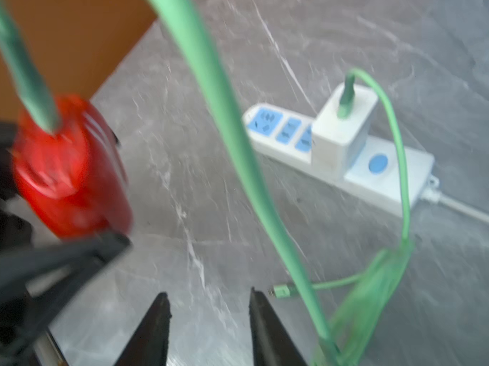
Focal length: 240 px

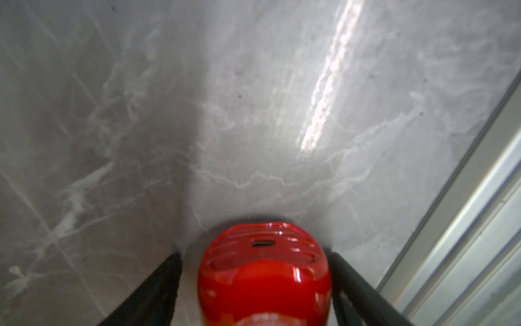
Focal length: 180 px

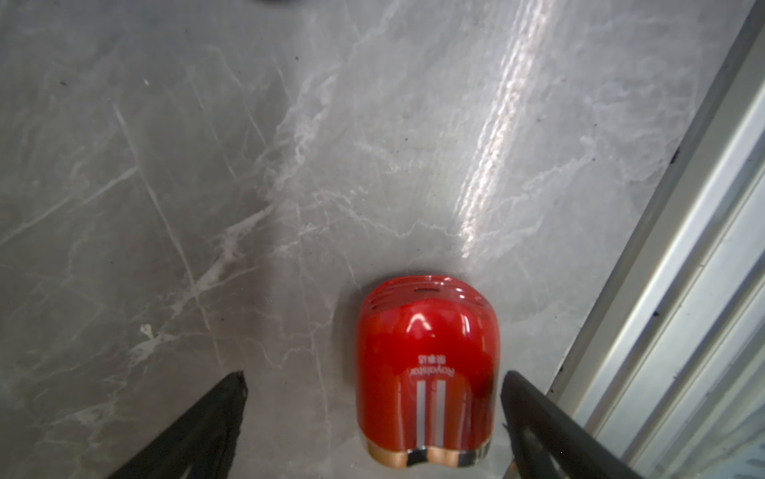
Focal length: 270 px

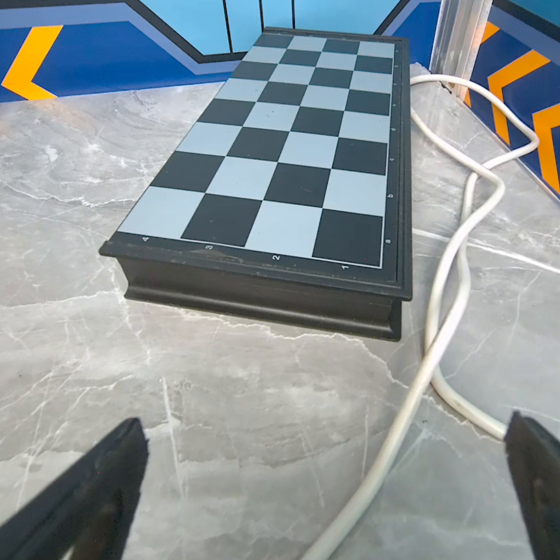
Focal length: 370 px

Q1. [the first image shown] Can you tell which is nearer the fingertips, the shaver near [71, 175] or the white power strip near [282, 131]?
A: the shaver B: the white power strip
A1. A

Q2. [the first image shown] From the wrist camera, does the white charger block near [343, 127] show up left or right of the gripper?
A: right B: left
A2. A

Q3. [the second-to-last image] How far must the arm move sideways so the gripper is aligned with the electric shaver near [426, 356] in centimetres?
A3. 1.8 cm to the right

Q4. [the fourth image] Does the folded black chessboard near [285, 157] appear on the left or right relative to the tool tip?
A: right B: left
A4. B

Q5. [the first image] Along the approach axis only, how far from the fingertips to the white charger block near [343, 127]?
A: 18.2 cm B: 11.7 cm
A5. B

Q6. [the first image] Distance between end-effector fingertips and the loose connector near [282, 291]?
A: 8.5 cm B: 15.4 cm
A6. B

